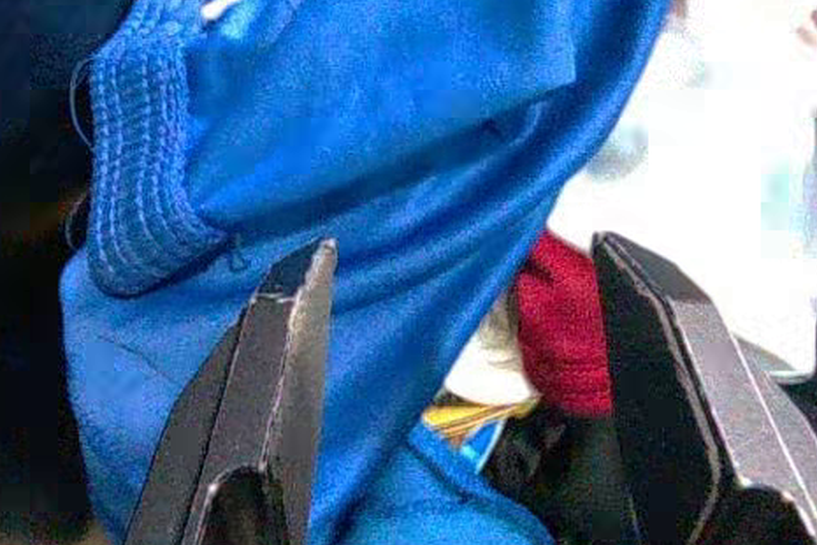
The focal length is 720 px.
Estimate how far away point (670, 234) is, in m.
0.19
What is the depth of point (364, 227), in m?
0.17
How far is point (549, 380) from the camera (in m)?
0.19
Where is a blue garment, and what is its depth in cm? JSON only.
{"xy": [403, 16], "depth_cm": 16.4}
